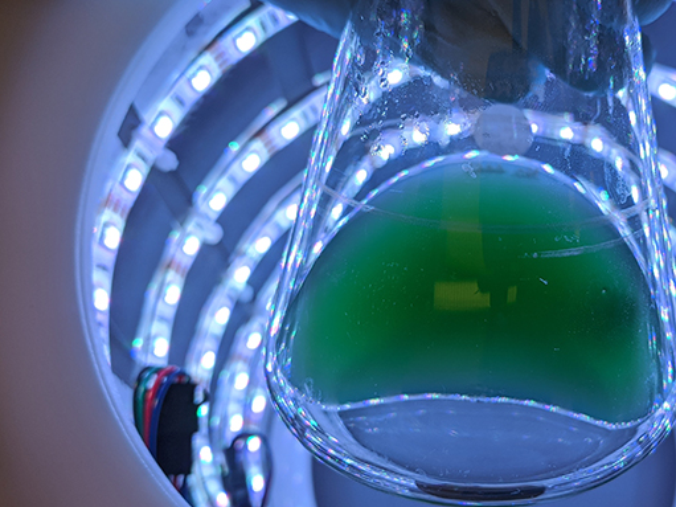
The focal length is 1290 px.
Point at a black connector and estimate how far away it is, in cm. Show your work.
Pixel: (176, 428)
Edges: (172, 474), (181, 381)
Size in pixels = √((181 − 172)² + (474 − 381)²) = 93 px
Physical size ≈ 2.2 cm
Distance from the camera = focal length × physical size ÷ size in pixels = 1290 × 2.2 ÷ 93 = 30.5 cm
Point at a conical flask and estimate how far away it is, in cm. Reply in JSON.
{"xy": [484, 228], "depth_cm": 26.4}
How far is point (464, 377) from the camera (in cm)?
26.6
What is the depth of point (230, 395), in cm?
38.2
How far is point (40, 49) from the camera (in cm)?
27.0
